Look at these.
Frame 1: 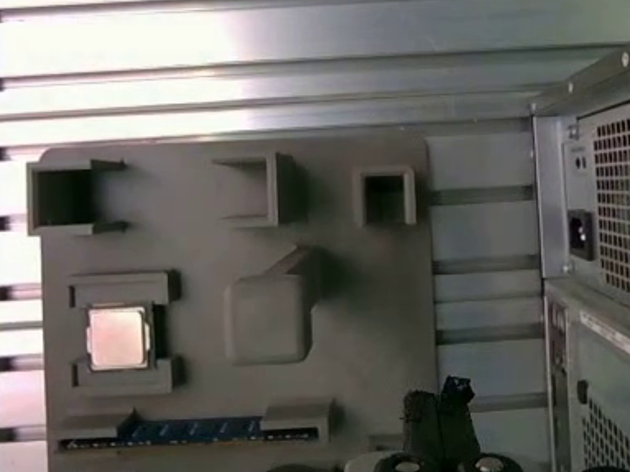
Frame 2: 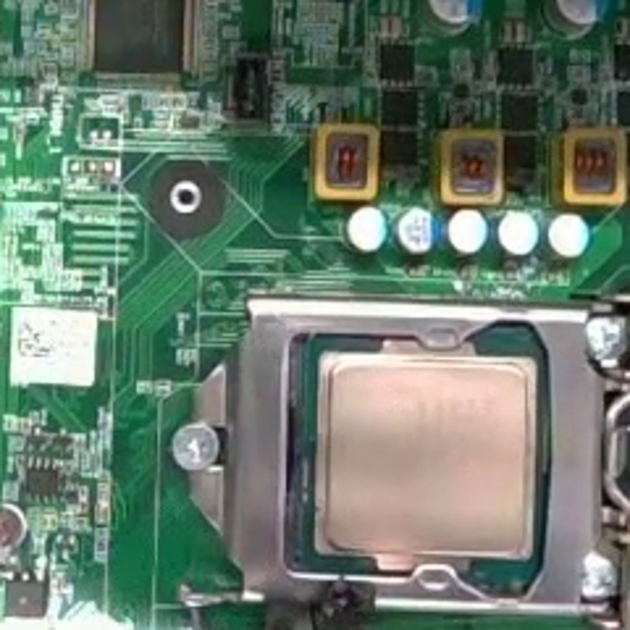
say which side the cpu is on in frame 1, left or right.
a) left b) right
a)
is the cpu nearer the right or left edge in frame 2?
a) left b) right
b)
